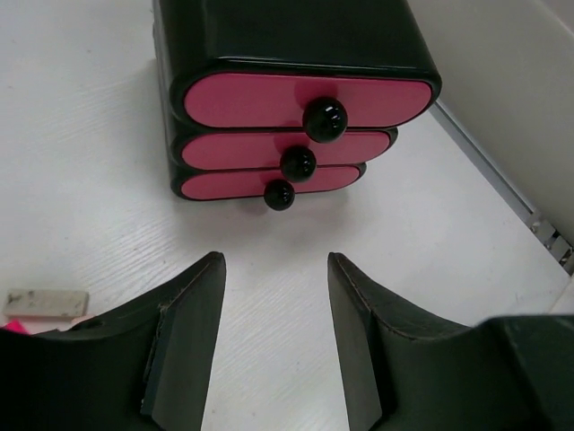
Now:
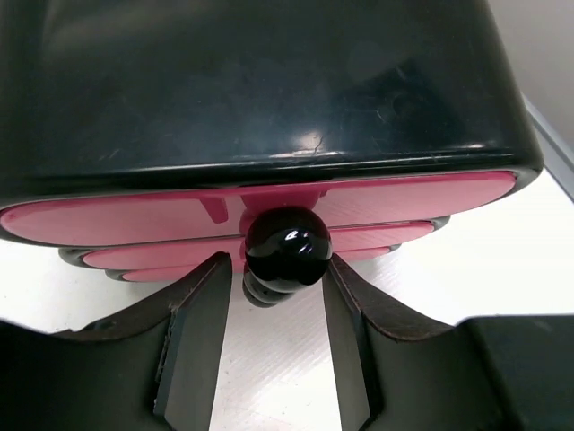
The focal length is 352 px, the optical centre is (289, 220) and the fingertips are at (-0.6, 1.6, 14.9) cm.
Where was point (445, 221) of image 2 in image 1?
[395, 135]
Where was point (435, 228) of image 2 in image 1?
[389, 143]
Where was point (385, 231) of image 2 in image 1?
[362, 137]
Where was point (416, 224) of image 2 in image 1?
[381, 134]
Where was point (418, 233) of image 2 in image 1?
[380, 147]
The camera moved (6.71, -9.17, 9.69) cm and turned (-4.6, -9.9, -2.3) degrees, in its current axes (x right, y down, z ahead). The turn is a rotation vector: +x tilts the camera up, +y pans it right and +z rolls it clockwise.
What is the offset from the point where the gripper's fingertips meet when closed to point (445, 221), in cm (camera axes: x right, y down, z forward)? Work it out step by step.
Same point in image 1: (395, 135)
Lens distortion: small
Corrected for the turn = (395, 135) rotated by (4.6, 9.9, 2.3) degrees = (474, 103)
Disparity in y = 103 - 221 = -118 px
Pixels from centre = 103 - 220 = -117 px
Depth = (focal length * move down - pixels from centre * move ahead) / disparity = (352 * (-9.17) - (-117) * 9.69) / (-118) = (-3227.84 - (-1133.73)) / (-118) = -2094.11 / (-118) = 17.7 cm
Right of the camera = (x - centre x) * depth / focal length = (445 - 289) * 17.7 / 352 = 7.8 cm
Down from the camera = (y - centre y) * depth / focal length = (221 - 220) * 17.7 / 352 = 0.1 cm
Offset = (right, down, depth) - fingertips = (7.8, 0.1, 17.7) - (-0.6, 1.6, 14.9) = (8.4, -1.5, 2.8) cm
Between the fingers? no
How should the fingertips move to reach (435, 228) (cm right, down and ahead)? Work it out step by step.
Same point in image 1: (389, 143)
Lens distortion: small
Corrected for the turn = (389, 143) rotated by (4.6, 9.9, 2.3) degrees = (466, 112)
Disparity in y = 112 - 228 = -116 px
Pixels from centre = 112 - 220 = -108 px
Depth = (focal length * move down - pixels from centre * move ahead) / disparity = (352 * (-9.17) - (-108) * 9.69) / (-116) = (-3227.84 - (-1046.52)) / (-116) = -2181.32 / (-116) = 18.8 cm
Right of the camera = (x - centre x) * depth / focal length = (435 - 289) * 18.8 / 352 = 7.8 cm
Down from the camera = (y - centre y) * depth / focal length = (228 - 220) * 18.8 / 352 = 0.4 cm
Offset = (right, down, depth) - fingertips = (7.8, 0.4, 18.8) - (-0.6, 1.6, 14.9) = (8.4, -1.2, 3.9) cm
Between the fingers? no
